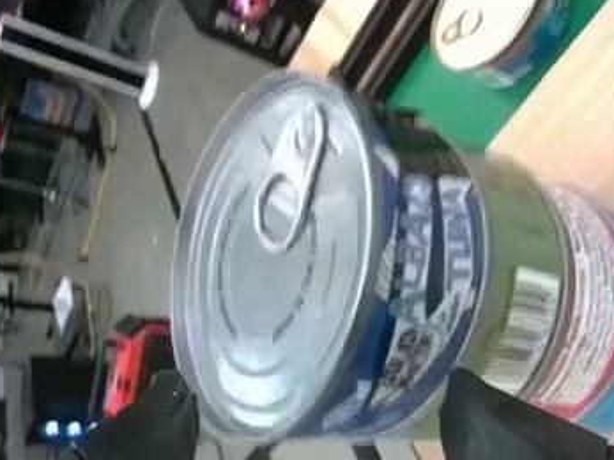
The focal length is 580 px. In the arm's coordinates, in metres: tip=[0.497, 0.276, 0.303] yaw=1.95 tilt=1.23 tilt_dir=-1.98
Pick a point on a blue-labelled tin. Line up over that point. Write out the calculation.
Blue-labelled tin: at (310, 269)
Spot straight below the gripper: (340, 405)
Offset right in the picture: about 0.001 m
Offset up in the picture: about 0.027 m
Picture right, in the arm's axes = (cos(yaw), sin(yaw)) = (cos(1.95), sin(1.95)) = (-0.370, 0.929)
Picture up, in the arm's axes = (-sin(yaw), cos(yaw)) = (-0.929, -0.370)
Move = offset right * picture right + offset up * picture up = 0.001 * (-0.370, 0.929) + 0.027 * (-0.929, -0.370) = (-0.025, -0.009) m
Goal = tip + move = (0.497, 0.276) + (-0.025, -0.009) = (0.472, 0.267) m
Length of the move = sqrt((-0.025)^2 + (-0.009)^2) = 0.027 m
Lined up already (within 0.02 m)? 0.027 >= 0.02, so no
